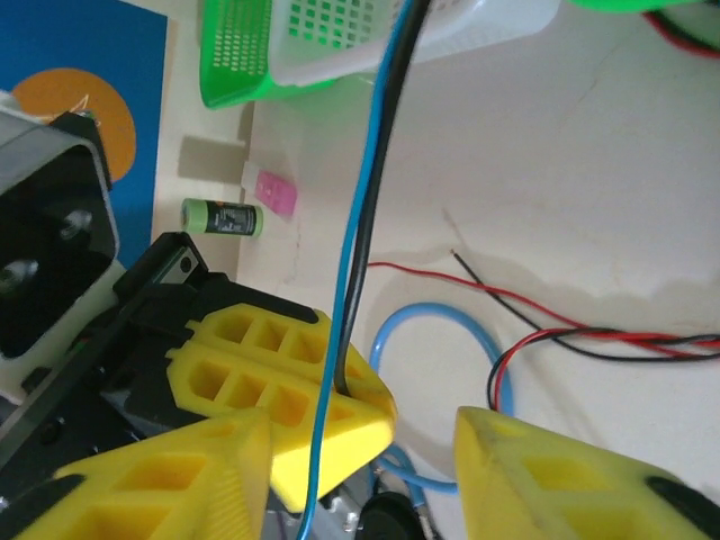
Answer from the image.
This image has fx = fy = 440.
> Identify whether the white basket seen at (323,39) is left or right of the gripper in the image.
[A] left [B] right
A
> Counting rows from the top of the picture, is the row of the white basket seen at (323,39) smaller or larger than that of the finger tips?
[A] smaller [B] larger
A
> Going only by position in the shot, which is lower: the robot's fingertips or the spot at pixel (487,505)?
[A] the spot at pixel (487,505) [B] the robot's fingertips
A
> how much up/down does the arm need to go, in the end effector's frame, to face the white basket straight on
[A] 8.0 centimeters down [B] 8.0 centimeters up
B
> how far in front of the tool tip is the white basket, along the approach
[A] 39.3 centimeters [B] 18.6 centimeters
A
